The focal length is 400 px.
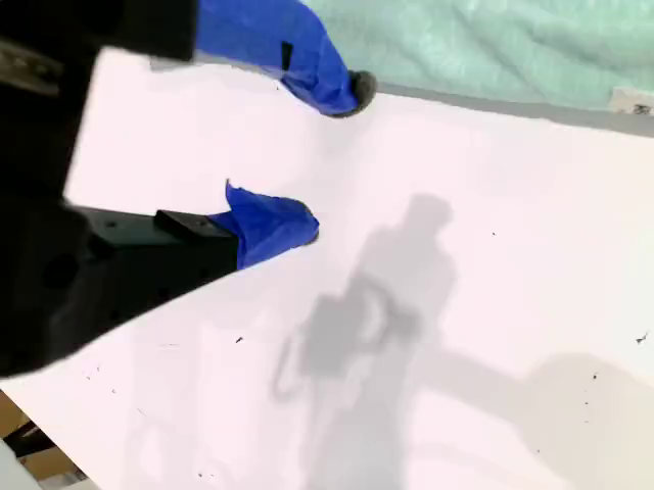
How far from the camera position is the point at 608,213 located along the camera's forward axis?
125 mm

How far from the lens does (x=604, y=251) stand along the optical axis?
4.93 inches

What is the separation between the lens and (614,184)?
12.5 cm

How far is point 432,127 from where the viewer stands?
0.527ft
